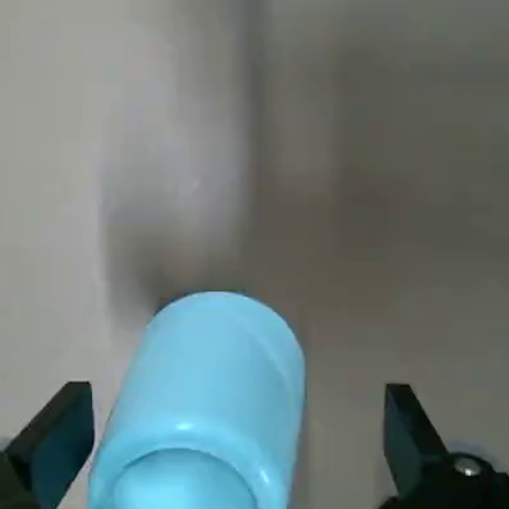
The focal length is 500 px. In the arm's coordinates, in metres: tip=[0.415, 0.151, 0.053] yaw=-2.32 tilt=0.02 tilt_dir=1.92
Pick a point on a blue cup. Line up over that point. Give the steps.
Blue cup: pixel (200, 421)
Spot straight below the gripper: (242, 393)
Error right in the picture ≈ -0.008 m
Error up in the picture ≈ 0.007 m, ignoring height (the point only appears below the landing spot because of the viewpoint)
Picture right, in the arm's axes = (cos(yaw), sin(yaw)) = (cos(-2.32), sin(-2.32)) = (-0.681, -0.732)
Picture up, in the arm's axes = (-sin(yaw), cos(yaw)) = (0.732, -0.681)
Move = error right × picture right + error up × picture up = -0.008 × (-0.681, -0.732) + 0.007 × (0.732, -0.681) = (0.011, 0.001) m
New position = tip + move = (0.415, 0.151) + (0.011, 0.001) = (0.426, 0.152) m
Distance to move = √(0.011² + 0.001²) = 0.011 m
Lined up before the move (within 0.02 m)? 0.011 < 0.02, so yes
